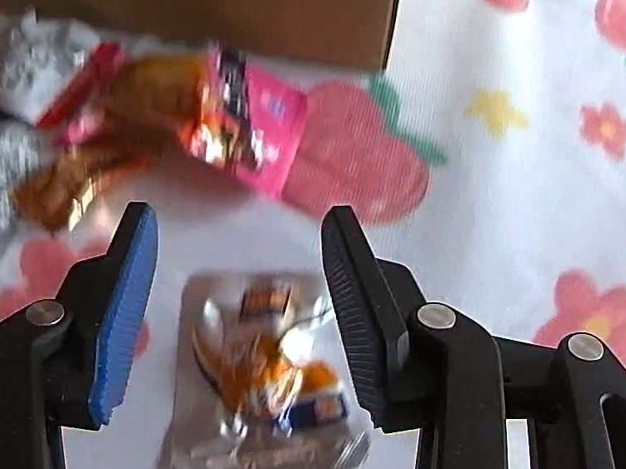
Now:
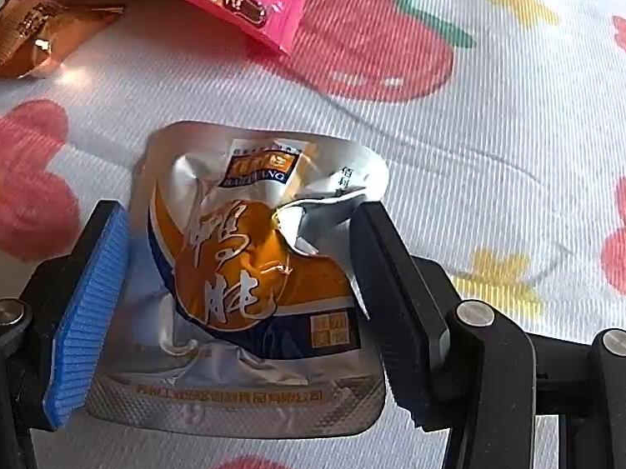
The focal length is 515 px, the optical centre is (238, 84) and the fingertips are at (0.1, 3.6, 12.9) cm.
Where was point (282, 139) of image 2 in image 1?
[277, 280]
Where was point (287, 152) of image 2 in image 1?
[282, 290]
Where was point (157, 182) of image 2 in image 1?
[194, 320]
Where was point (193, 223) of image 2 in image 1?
[226, 349]
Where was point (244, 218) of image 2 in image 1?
[261, 345]
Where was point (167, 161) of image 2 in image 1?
[198, 304]
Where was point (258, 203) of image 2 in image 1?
[268, 336]
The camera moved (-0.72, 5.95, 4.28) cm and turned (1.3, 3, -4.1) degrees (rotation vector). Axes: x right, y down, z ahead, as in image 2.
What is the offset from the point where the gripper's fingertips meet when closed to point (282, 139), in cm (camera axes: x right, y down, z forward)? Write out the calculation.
Same point in image 1: (277, 280)
Lens distortion: too large to triangulate
Estimated depth: about 12.7 cm
Right of the camera = (x - centre x) * depth / focal length = (282 - 238) * 12.7 / 515 = 1.1 cm
Down from the camera = (y - centre y) * depth / focal length = (139 - 84) * 12.7 / 515 = 1.4 cm
Offset = (right, down, depth) - fingertips = (1.1, 1.4, 12.7) - (0.1, 3.6, 12.9) = (1.0, -2.2, -0.2) cm
Between the fingers? no
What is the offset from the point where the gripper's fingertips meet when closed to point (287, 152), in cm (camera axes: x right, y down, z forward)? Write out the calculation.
Same point in image 1: (282, 290)
Lens distortion: too large to triangulate
Estimated depth: about 12.2 cm
Right of the camera = (x - centre x) * depth / focal length = (287 - 238) * 12.2 / 515 = 1.2 cm
Down from the camera = (y - centre y) * depth / focal length = (152 - 84) * 12.2 / 515 = 1.6 cm
Offset = (right, down, depth) - fingertips = (1.2, 1.6, 12.2) - (0.1, 3.6, 12.9) = (1.1, -2.0, -0.7) cm
Between the fingers? no
